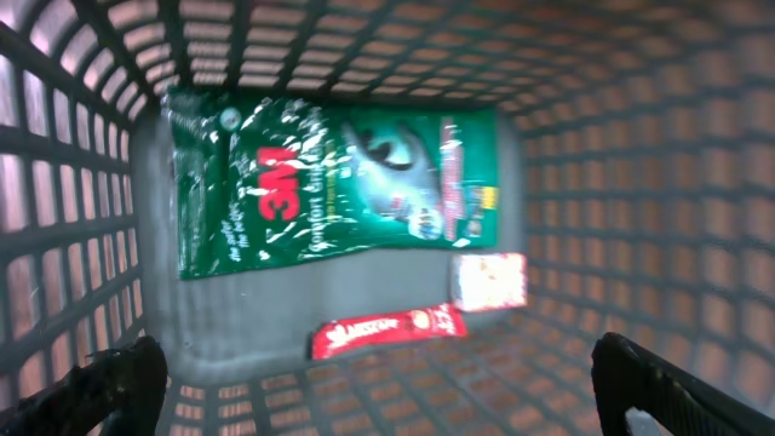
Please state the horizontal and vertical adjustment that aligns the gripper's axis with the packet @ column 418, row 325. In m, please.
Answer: The alignment correction needed for the packet @ column 418, row 325 in the gripper frame is 0.027 metres right and 0.176 metres down.
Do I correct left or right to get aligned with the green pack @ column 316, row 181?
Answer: left
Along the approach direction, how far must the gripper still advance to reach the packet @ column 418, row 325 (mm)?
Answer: Around 213 millimetres forward.
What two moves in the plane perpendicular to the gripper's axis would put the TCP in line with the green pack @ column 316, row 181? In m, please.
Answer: The gripper should go 0.060 metres left and 0.043 metres down.
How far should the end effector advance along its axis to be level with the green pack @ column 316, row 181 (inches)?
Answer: 9.3 inches more.
